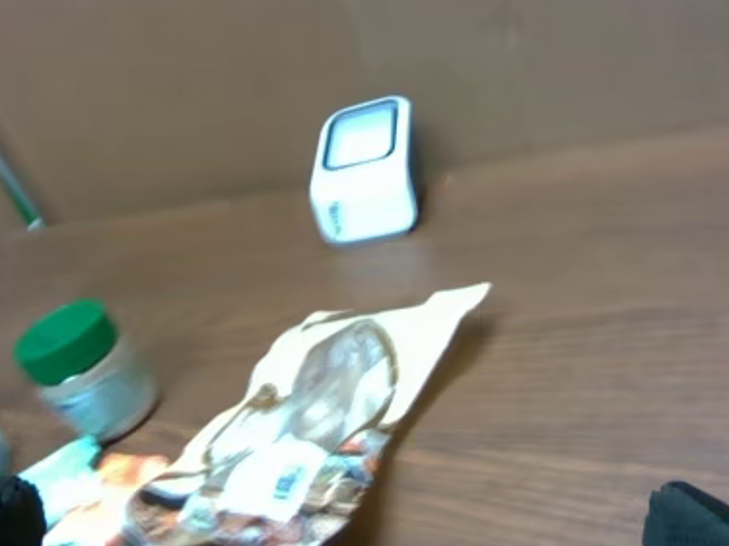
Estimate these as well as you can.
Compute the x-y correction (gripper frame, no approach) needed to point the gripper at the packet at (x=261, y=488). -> 4.2 centimeters left; 14.0 centimeters down
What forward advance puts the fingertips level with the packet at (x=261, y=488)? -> 15.5 centimeters
